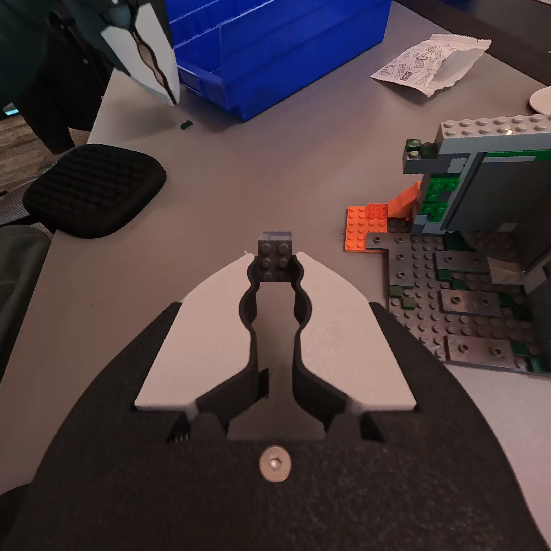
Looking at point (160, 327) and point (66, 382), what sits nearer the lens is point (160, 327).
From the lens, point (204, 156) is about 13.0 inches away.
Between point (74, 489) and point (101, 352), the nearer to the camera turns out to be point (74, 489).
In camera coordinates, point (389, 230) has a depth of 8.6 inches.
